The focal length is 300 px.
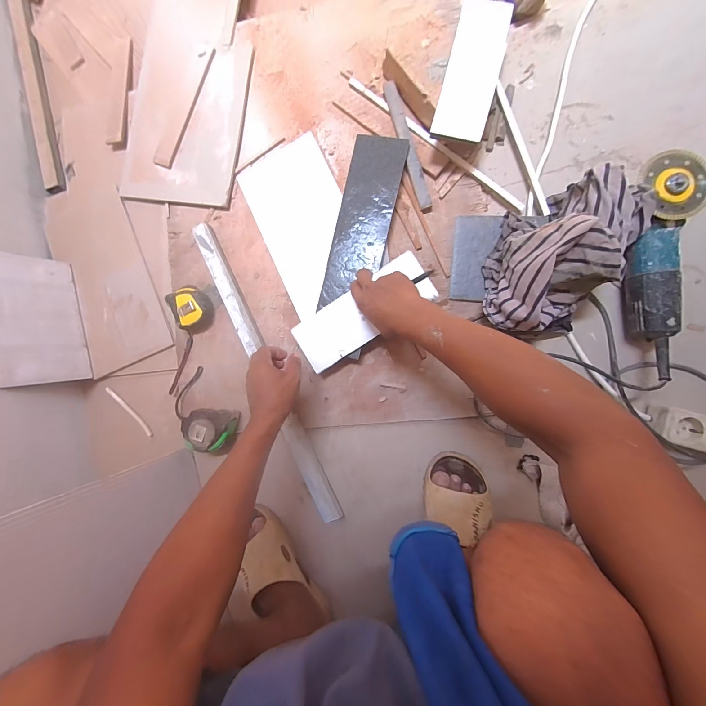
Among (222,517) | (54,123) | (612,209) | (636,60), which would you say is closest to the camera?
(222,517)

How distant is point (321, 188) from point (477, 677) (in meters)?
0.63

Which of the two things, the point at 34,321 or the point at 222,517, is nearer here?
the point at 222,517

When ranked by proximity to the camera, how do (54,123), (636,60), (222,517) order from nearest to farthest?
1. (222,517)
2. (636,60)
3. (54,123)

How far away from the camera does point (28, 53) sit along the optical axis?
0.69m

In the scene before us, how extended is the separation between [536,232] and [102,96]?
91.0 centimetres

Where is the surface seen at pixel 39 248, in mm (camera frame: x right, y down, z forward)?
(-656, -218, 628)

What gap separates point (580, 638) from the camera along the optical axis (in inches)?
6.03

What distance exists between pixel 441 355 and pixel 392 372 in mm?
195

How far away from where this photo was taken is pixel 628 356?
506 millimetres

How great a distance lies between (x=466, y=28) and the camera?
483 mm

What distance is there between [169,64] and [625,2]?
84.0 centimetres

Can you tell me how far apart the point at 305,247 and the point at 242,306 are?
6.40 inches

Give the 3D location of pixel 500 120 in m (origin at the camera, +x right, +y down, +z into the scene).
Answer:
(0.261, -0.412, 0.531)

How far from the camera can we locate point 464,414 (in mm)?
533

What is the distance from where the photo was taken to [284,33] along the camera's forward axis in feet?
1.90

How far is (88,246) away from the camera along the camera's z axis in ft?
2.07

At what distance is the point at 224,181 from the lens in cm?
58.1

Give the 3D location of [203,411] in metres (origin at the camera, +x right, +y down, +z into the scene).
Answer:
(-0.275, 0.107, 0.553)

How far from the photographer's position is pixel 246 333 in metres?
0.57

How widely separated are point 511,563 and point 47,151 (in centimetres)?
109.2

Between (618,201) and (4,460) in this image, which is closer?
(618,201)

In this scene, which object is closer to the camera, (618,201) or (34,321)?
(618,201)
